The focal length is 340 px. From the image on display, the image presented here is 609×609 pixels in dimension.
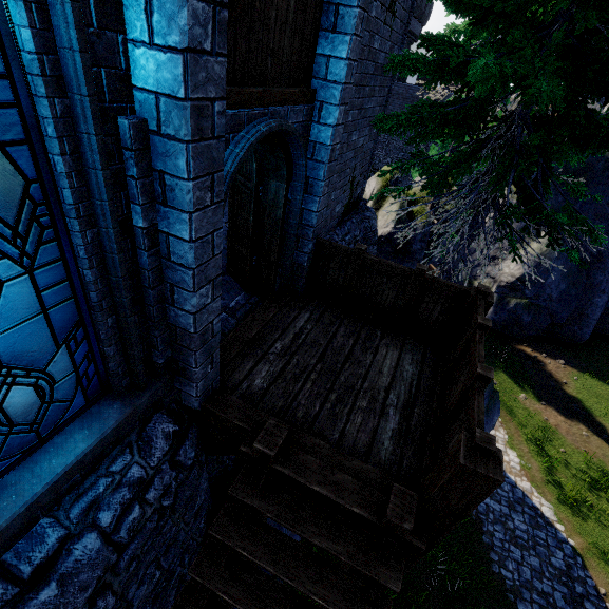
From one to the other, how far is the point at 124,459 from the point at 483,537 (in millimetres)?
12490

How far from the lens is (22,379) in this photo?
228cm

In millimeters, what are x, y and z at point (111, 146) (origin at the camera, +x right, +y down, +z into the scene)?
(-1276, -1038, 2230)

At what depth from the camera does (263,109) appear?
140 inches

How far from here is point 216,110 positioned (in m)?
2.41

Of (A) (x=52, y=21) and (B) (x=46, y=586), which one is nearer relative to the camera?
(A) (x=52, y=21)

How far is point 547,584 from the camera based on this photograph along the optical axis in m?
10.2

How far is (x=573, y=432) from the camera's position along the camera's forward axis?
15533mm

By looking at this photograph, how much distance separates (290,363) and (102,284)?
9.32 feet

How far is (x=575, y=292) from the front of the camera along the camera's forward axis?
20262 millimetres

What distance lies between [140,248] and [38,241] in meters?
0.73

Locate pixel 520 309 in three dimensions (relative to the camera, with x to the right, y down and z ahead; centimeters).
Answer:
(1281, 36, 2044)

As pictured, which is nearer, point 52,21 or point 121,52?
point 52,21

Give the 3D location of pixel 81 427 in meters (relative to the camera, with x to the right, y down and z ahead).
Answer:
(-1.94, 1.08, 2.85)

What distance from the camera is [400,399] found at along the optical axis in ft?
15.2

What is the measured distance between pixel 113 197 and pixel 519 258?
5298 mm

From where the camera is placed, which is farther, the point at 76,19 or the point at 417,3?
the point at 417,3

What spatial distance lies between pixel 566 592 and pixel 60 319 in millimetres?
15136

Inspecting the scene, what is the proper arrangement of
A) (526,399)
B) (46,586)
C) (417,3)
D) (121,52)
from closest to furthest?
(121,52), (46,586), (526,399), (417,3)

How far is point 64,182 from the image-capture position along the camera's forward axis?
2.04 m

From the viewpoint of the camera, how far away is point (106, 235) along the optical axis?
234 centimetres

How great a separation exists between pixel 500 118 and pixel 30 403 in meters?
8.63

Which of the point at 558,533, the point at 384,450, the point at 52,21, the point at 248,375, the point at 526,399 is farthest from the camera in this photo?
the point at 526,399
